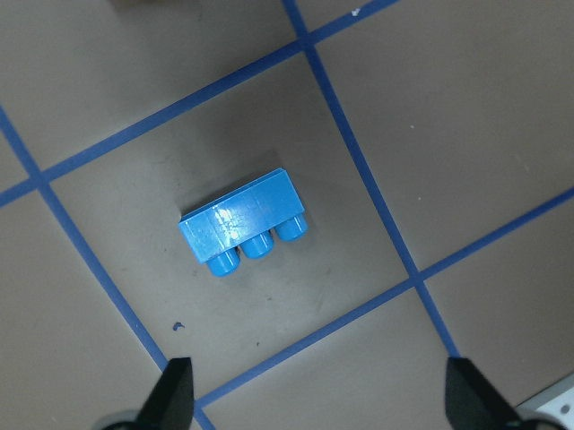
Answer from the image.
[INFO] horizontal and vertical end effector correction for the blue block seen at 239,219: 0.052 meters to the left, then 0.037 meters up
[INFO] the blue block seen at 239,219 distance to camera: 0.326 meters
